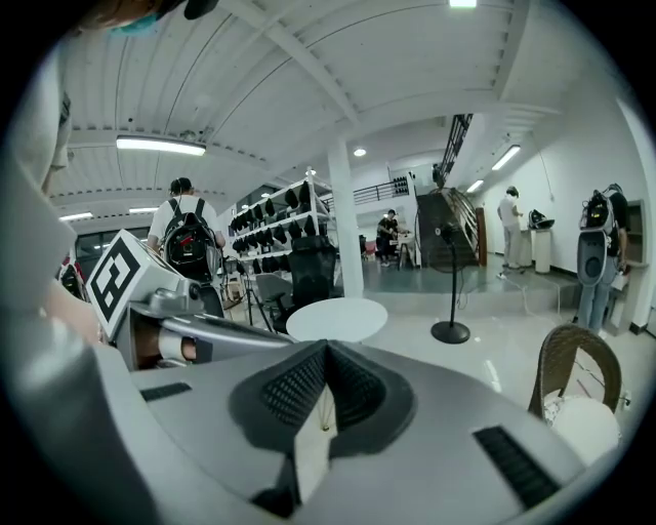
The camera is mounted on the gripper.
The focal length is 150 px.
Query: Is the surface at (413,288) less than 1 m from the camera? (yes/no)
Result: No
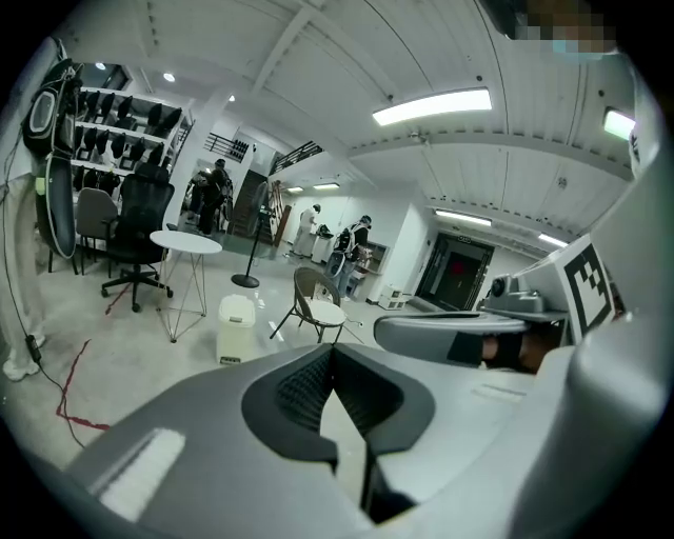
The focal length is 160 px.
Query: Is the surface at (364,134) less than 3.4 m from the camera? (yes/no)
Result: Yes
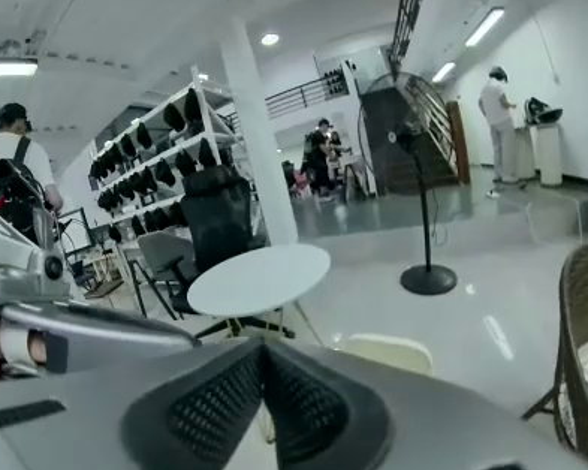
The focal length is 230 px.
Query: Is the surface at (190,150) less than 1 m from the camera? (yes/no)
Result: No
